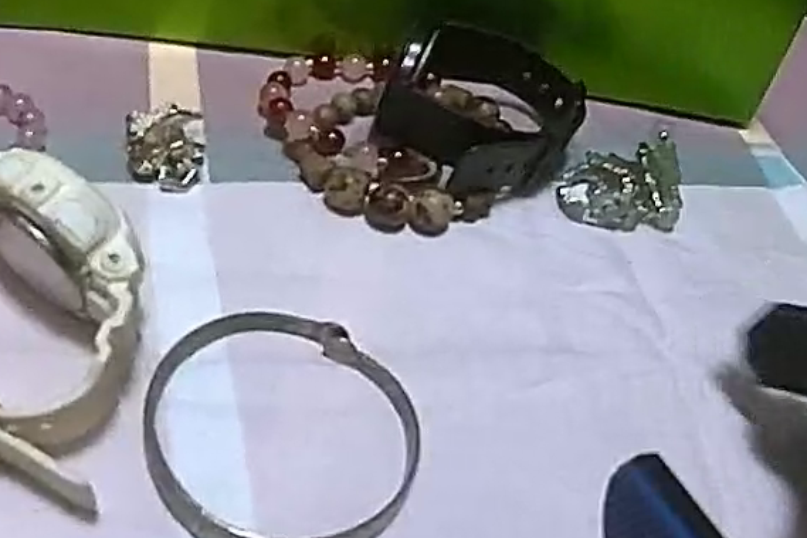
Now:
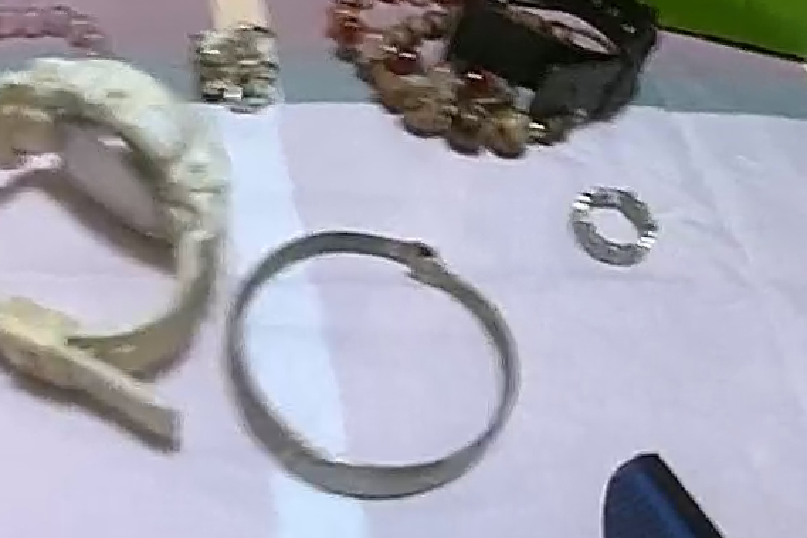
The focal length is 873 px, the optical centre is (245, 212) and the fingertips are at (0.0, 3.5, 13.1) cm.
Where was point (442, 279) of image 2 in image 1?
[354, 358]
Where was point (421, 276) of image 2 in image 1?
[334, 354]
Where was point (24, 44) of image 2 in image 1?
out of view
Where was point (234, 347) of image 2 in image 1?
[151, 423]
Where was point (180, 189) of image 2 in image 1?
[98, 277]
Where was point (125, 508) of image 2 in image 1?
out of view
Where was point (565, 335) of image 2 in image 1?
[474, 410]
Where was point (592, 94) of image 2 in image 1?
[514, 170]
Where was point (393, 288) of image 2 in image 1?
[306, 367]
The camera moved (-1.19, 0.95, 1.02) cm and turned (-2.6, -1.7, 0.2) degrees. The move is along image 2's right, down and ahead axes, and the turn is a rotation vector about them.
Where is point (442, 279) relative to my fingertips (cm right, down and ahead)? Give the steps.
In image 1: (354, 358)
Lens distortion: small
Without the rotation = (354, 358) rotated by (2.6, 1.7, -0.2) degrees = (380, 318)
Parallax in x = 380 - 442 = -62 px
Pixels from centre = 380 - 245 = 135 px
Depth = (focal length * move right - pixels from centre * move ahead) / parallax = (873 * (-1.19) - 135 * 1.02) / (-62) = (-1038.87 - 137.7) / (-62) = -1176.57 / (-62) = 19.0 cm
Right of the camera = (x - centre x) * depth / focal length = (442 - 245) * 19.0 / 873 = 4.3 cm
Down from the camera = (y - centre y) * depth / focal length = (279 - 212) * 19.0 / 873 = 1.5 cm
Offset = (right, down, depth) - fingertips = (4.3, 1.5, 19.0) - (0.0, 3.5, 13.1) = (4.3, -2.0, 5.9) cm
Would the fingertips close on that exact spot? no
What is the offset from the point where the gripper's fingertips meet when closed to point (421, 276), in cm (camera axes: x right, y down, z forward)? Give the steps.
In image 1: (334, 354)
Lens distortion: small
Without the rotation = (334, 354) rotated by (2.6, 1.7, -0.2) degrees = (360, 314)
Parallax in x = 360 - 421 = -61 px
Pixels from centre = 360 - 245 = 115 px
Depth = (focal length * move right - pixels from centre * move ahead) / parallax = (873 * (-1.19) - 115 * 1.02) / (-61) = (-1038.87 - 117.3) / (-61) = -1156.17 / (-61) = 19.0 cm
Right of the camera = (x - centre x) * depth / focal length = (421 - 245) * 19.0 / 873 = 3.8 cm
Down from the camera = (y - centre y) * depth / focal length = (276 - 212) * 19.0 / 873 = 1.4 cm
Offset = (right, down, depth) - fingertips = (3.8, 1.4, 19.0) - (0.0, 3.5, 13.1) = (3.8, -2.1, 5.9) cm
Would the fingertips close on that exact spot? no
